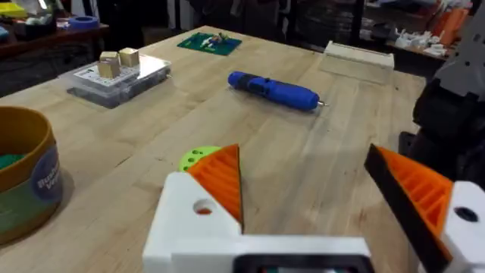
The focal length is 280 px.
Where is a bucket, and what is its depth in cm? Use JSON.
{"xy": [23, 182], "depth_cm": 26.2}
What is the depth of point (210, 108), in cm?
55.7
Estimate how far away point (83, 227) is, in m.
0.315
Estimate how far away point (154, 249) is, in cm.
9.0
